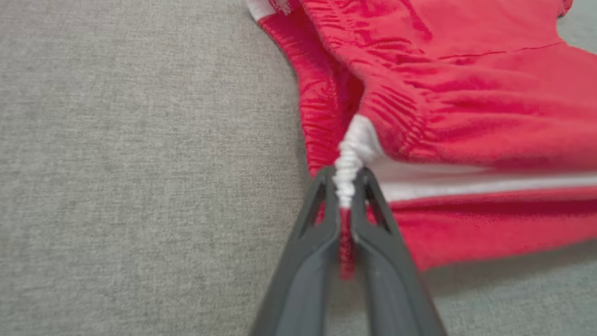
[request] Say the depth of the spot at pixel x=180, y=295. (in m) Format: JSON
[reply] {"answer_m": 0.130}
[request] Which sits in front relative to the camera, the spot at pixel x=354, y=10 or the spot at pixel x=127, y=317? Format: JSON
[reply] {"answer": "spot at pixel x=127, y=317"}
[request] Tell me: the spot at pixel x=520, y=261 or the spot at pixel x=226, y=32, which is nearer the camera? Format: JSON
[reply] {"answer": "spot at pixel x=520, y=261"}
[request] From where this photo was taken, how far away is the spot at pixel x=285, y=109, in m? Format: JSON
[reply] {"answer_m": 0.180}
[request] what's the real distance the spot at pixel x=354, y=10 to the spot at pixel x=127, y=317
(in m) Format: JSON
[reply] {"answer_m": 0.171}
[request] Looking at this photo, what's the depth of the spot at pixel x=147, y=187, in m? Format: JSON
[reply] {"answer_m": 0.149}
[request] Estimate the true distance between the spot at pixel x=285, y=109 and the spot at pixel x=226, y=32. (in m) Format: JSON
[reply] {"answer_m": 0.067}
